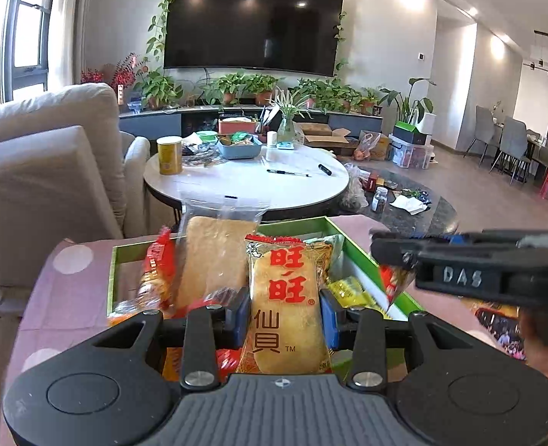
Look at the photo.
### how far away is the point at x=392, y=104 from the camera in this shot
roughly 108.7 in

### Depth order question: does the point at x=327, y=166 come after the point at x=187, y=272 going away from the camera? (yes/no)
yes

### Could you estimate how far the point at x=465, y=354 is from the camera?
roughly 2.3 in

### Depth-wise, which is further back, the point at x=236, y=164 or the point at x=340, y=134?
the point at x=340, y=134

